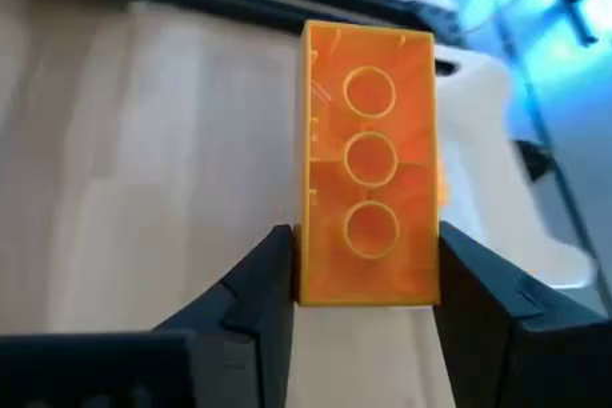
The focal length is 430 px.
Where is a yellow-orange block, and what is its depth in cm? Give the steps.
Position in the image: (370, 168)
Edge pixels: (368, 305), (373, 27)
Size in pixels = sqrt((373 - 368)^2 + (305 - 27)^2) = 278 px
Physical size: about 6.3 cm
Distance from the camera = focal length * physical size / size in pixels = 430 * 6.3 / 278 = 9.7 cm
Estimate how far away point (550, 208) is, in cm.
176.9
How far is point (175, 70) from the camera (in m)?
0.342
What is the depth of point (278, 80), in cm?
37.7
